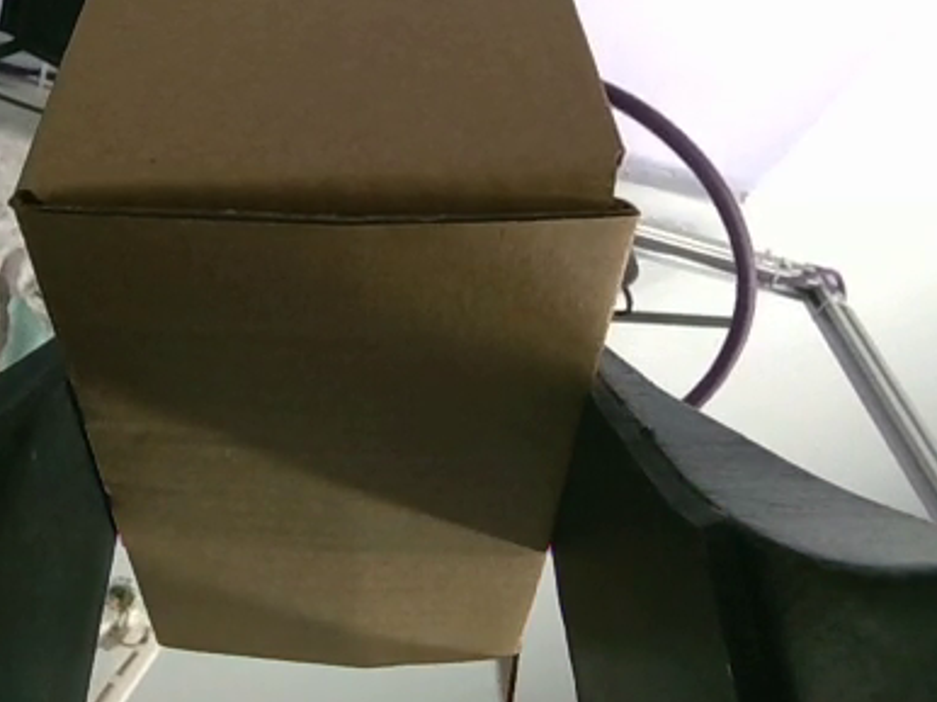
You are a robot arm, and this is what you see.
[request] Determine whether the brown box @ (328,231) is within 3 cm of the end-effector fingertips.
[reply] no
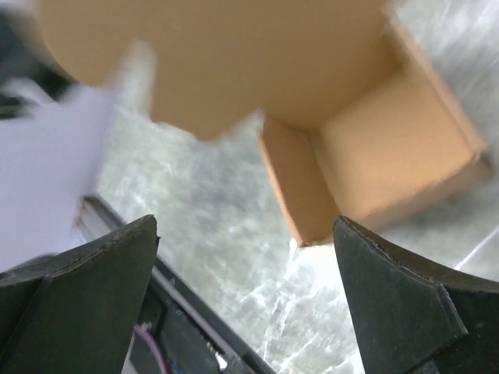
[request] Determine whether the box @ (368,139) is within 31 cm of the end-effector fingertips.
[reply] yes
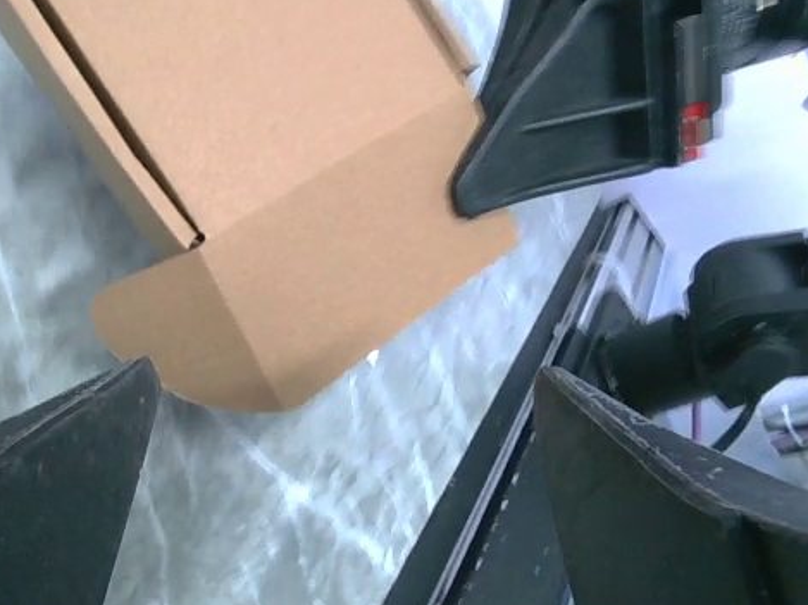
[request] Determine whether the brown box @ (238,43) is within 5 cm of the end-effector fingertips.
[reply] no
